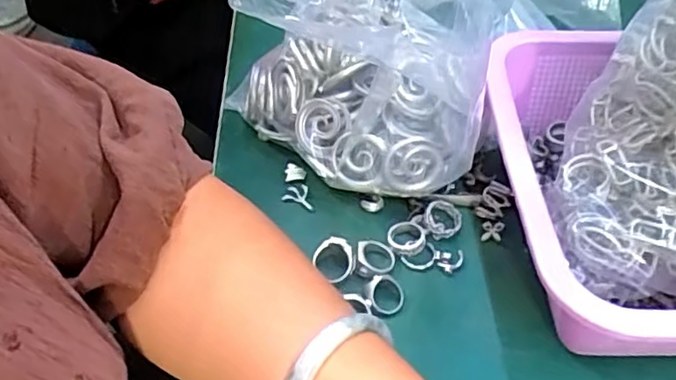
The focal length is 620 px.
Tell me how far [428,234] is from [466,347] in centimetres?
7.6

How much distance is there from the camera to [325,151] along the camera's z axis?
392mm

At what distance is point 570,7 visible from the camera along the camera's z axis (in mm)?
499

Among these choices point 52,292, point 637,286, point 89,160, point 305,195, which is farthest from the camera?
point 305,195

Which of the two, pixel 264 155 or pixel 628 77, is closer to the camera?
pixel 628 77

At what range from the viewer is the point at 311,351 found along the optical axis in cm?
25.9

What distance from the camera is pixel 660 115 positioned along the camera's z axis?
304mm

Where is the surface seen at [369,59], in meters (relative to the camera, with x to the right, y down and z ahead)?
(0.020, -0.081, 0.384)

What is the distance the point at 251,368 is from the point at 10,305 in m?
0.106

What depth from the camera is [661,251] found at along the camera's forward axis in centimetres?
29.5

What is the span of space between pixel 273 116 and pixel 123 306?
0.171m

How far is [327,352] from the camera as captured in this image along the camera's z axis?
0.262m

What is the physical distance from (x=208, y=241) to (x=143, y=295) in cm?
3.9

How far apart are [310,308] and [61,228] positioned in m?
0.114

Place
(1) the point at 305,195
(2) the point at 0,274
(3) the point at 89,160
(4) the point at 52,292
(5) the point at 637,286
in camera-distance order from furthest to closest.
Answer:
1. (1) the point at 305,195
2. (5) the point at 637,286
3. (3) the point at 89,160
4. (4) the point at 52,292
5. (2) the point at 0,274

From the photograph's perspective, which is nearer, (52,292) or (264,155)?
(52,292)

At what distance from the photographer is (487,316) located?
348 millimetres

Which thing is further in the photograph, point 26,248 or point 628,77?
point 628,77

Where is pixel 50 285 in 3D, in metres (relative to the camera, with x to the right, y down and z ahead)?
(-0.113, 0.038, 0.241)

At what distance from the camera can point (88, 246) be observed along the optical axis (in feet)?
0.913

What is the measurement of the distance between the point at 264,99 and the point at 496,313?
0.200 metres

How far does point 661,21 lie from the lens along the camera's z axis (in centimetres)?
28.6

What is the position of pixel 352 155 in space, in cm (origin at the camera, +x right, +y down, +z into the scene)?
(0.9, -2.2, 38.8)
